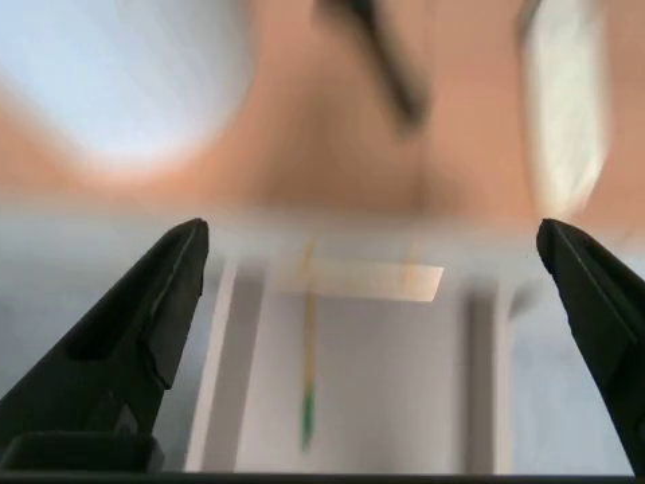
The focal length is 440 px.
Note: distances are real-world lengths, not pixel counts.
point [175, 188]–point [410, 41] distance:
214 mm
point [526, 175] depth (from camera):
283 mm
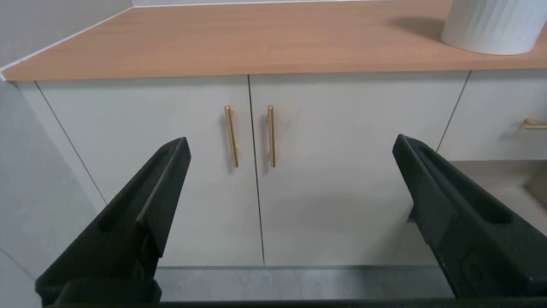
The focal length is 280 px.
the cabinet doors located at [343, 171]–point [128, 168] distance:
498 mm
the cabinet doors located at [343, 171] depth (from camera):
645 mm
